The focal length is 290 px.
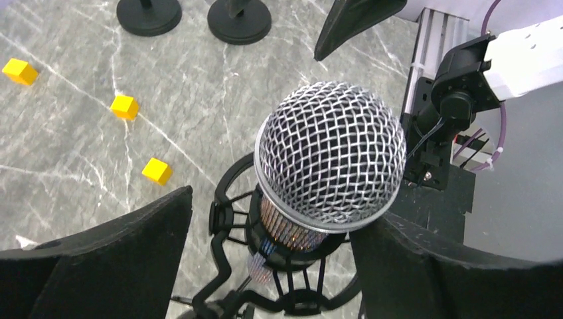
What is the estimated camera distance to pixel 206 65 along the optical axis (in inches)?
18.91

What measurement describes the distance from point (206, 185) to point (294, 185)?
32.7 centimetres

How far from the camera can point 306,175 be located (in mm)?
88

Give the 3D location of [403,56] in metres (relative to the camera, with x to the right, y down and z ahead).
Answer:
(0.226, -0.194, 0.526)

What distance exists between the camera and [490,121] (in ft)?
1.567

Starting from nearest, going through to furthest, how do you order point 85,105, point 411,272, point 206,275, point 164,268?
point 411,272
point 164,268
point 206,275
point 85,105

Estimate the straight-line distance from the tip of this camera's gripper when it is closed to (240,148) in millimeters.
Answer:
282

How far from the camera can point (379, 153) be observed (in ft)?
0.288

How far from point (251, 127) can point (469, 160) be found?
34.3 centimetres

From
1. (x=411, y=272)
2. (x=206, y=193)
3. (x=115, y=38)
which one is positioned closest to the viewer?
(x=411, y=272)

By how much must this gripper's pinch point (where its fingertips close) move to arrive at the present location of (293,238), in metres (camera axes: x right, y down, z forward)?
(0.011, 0.014, -0.031)

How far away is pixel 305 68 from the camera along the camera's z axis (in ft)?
1.620

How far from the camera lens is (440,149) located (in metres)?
0.436

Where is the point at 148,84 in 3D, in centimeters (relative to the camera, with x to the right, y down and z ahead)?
(-21.1, -12.2, 45.5)

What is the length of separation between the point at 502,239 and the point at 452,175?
10.7cm

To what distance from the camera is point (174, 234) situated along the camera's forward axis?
0.410ft

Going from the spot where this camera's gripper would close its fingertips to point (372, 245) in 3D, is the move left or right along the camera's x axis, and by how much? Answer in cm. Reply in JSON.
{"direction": "right", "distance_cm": 4.1}

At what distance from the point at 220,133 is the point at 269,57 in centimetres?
16.9

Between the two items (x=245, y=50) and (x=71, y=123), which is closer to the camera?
(x=71, y=123)

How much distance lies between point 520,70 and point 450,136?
13.4 centimetres

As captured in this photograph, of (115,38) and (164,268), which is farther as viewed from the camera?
(115,38)

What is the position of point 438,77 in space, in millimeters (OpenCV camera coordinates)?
(199, -106, 359)

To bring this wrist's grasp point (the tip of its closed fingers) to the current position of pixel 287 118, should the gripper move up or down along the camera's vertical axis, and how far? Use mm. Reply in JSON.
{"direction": "up", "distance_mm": 31}

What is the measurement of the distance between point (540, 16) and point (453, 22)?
5.54 inches

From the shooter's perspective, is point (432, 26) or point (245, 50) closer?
point (245, 50)

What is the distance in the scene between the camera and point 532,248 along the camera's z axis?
0.395m

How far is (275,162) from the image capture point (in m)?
0.093
